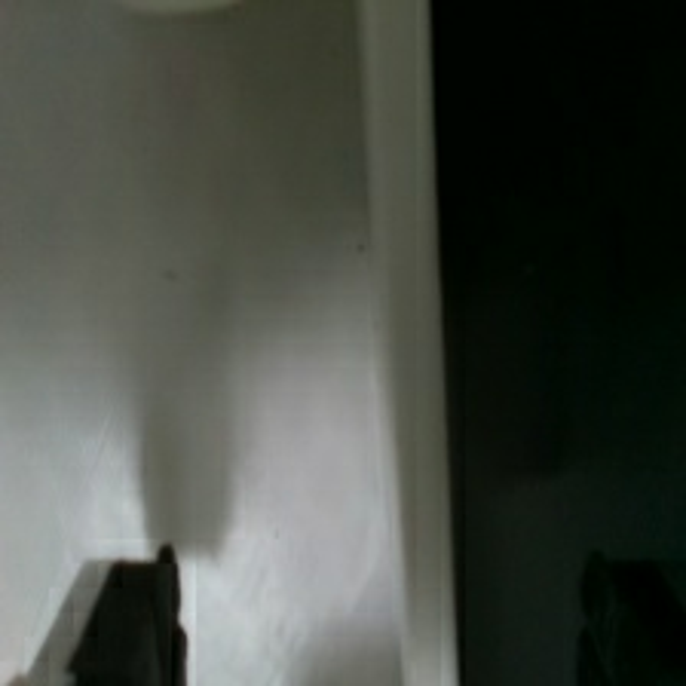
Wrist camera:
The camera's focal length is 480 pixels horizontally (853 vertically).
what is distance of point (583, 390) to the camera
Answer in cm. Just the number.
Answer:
8.2
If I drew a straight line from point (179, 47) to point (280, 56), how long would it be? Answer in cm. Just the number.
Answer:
1.5
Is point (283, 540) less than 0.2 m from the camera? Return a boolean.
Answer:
True
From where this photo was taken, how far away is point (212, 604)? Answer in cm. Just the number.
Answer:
9.3
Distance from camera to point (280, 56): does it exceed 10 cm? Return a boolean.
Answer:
False
